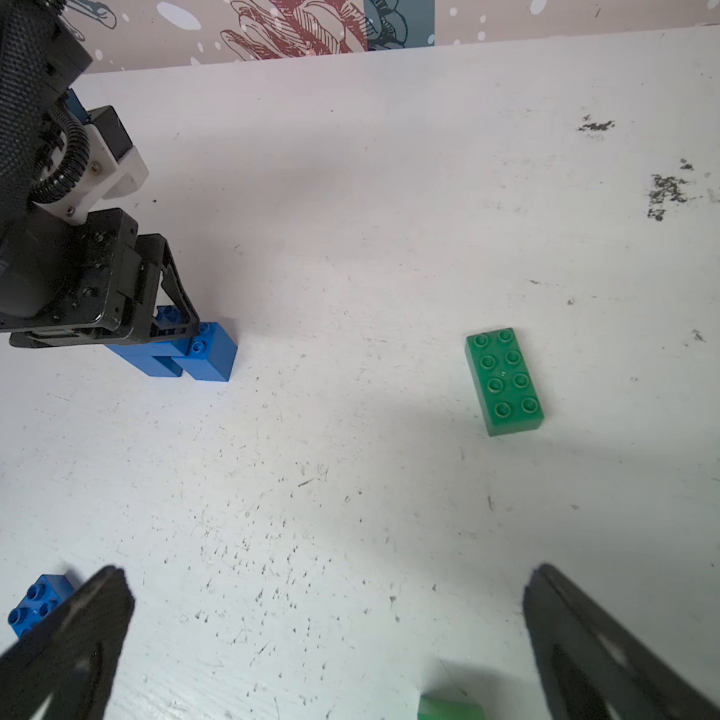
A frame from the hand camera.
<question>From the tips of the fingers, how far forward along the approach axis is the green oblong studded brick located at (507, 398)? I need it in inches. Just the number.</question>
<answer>6.3</answer>
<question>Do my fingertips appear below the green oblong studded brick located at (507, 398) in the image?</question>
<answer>yes</answer>
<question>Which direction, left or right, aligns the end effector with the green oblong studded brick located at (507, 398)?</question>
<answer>right</answer>
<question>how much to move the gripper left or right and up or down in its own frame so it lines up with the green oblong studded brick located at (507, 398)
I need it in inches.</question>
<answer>right: 4.5; down: 2.0</answer>
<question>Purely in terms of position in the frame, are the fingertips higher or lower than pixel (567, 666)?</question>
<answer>higher</answer>
